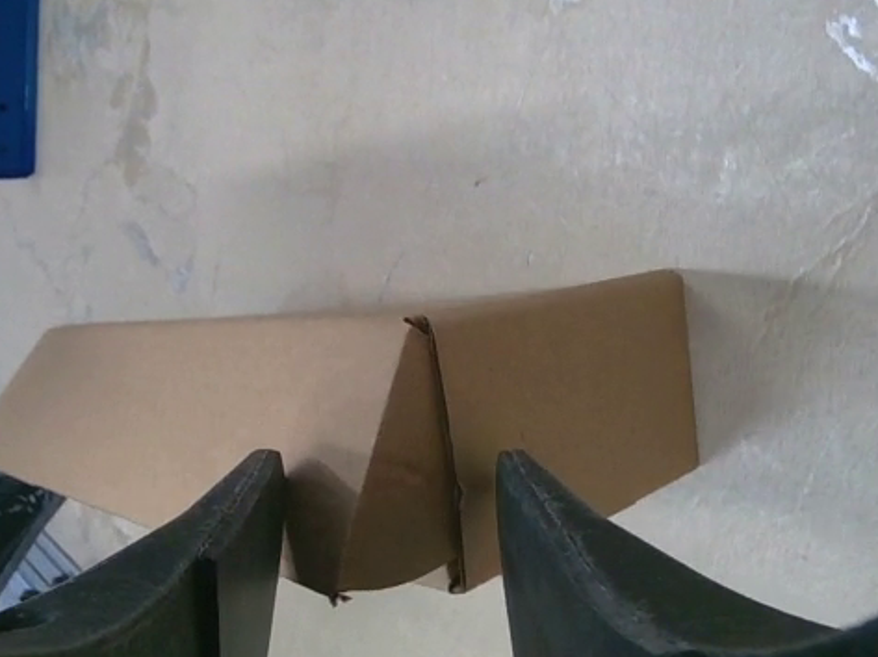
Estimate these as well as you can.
Measured at the fingertips, my distance to the brown cardboard paper box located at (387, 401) is 12 mm.
